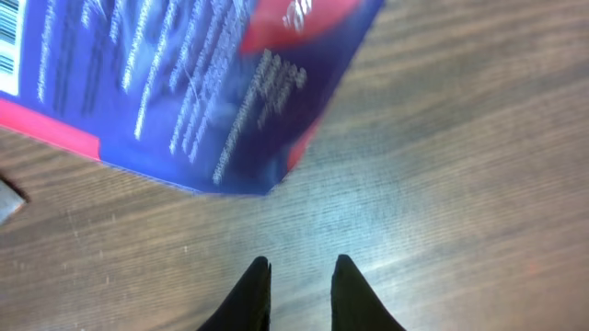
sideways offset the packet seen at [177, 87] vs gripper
36 mm to the left.
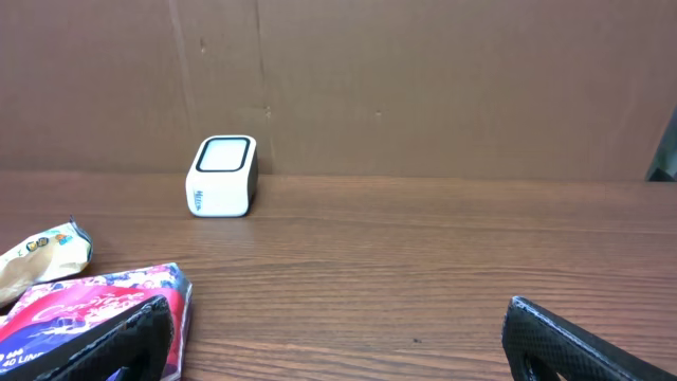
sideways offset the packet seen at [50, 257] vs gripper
309 mm to the left.
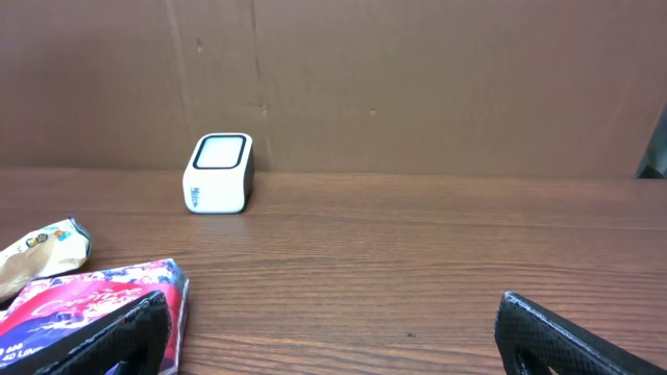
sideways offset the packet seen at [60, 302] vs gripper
217 mm to the left.
